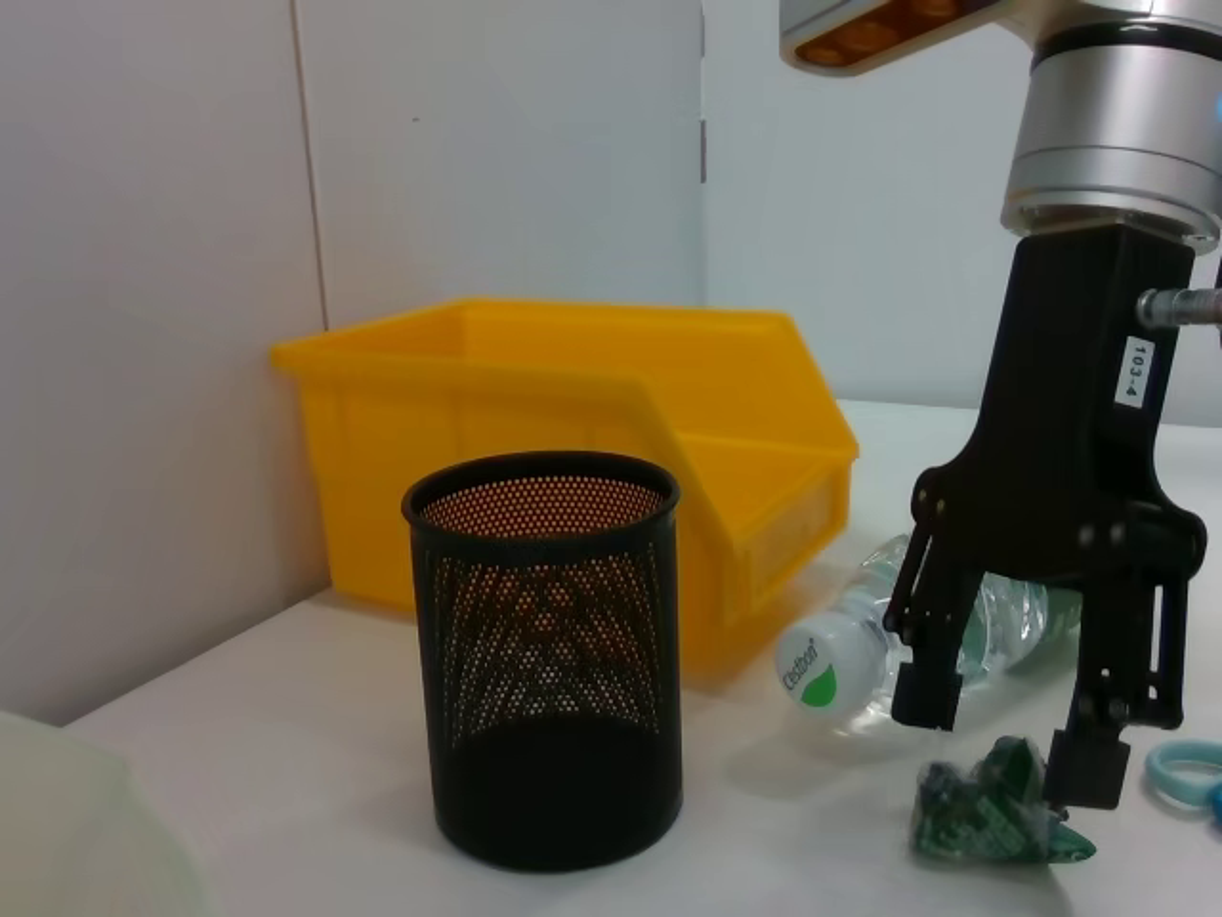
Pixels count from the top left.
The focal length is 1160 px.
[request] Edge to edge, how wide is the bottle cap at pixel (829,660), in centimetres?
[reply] The bottle cap at pixel (829,660): about 3.4 cm.
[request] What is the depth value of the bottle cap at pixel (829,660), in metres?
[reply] It's 0.376 m away.
